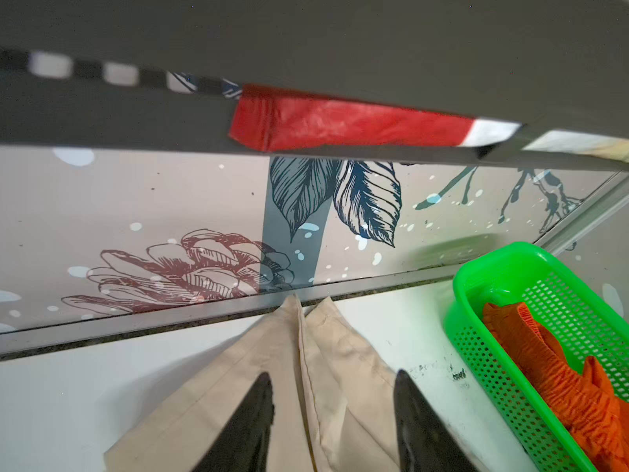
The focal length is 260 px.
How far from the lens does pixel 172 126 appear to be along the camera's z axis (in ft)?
0.235

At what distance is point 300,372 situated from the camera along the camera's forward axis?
34.4cm

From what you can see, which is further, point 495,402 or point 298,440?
point 495,402

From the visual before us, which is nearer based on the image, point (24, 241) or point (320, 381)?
point (24, 241)

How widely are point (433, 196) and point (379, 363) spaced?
23.9 cm

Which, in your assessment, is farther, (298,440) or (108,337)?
(108,337)

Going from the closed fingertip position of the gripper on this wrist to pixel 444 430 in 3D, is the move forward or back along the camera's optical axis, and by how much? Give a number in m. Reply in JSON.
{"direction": "back", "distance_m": 0.028}

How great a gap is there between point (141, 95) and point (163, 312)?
36.4 cm

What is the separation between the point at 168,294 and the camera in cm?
36.5

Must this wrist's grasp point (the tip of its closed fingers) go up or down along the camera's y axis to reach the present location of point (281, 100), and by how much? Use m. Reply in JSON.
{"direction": "up", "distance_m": 0.083}

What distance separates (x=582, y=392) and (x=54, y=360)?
555 millimetres

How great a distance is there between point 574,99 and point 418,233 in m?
0.379

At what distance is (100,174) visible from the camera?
0.235 metres

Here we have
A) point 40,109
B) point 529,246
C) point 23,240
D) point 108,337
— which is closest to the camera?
point 40,109

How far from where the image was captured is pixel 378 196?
354 mm

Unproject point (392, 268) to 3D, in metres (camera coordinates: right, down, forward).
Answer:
(0.148, 0.055, 0.490)

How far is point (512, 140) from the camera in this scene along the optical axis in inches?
3.88

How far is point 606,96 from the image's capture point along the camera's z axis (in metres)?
0.081

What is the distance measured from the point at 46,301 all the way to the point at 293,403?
0.971 ft

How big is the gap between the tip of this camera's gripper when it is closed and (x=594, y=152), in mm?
167

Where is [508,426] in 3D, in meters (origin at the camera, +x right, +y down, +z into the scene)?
(0.267, 0.244, 0.351)

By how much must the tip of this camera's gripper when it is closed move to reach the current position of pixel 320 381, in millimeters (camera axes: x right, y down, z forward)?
(4, 124, 246)

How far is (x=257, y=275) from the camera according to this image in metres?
0.394

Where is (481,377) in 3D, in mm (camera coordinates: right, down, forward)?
(237, 186, 363)

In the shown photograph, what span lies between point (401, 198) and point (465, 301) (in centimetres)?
15.5

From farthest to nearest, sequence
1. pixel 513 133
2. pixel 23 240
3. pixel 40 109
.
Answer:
pixel 23 240
pixel 513 133
pixel 40 109

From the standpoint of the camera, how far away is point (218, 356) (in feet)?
1.099
